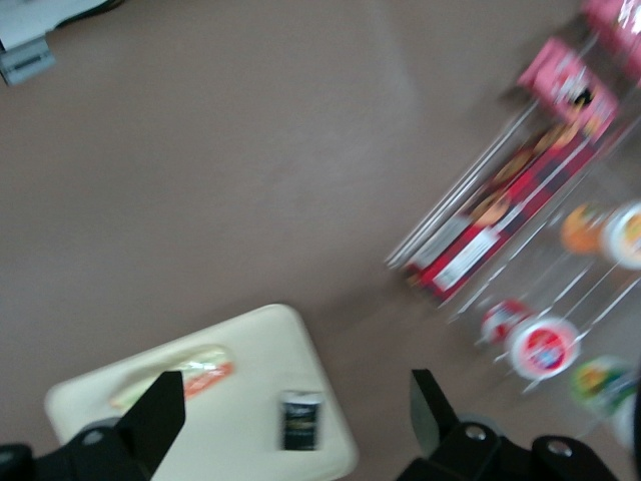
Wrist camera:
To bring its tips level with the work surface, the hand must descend 0.371 m.
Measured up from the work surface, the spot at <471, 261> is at 0.111 m.
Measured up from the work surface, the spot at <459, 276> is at 0.110 m.
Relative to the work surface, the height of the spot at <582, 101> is 0.068 m.
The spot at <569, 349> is 0.168 m above the work surface.
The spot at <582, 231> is 0.118 m above the work surface.
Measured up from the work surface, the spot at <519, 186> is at 0.113 m.
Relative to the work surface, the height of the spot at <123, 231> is 0.000 m.
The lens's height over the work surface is 0.521 m.
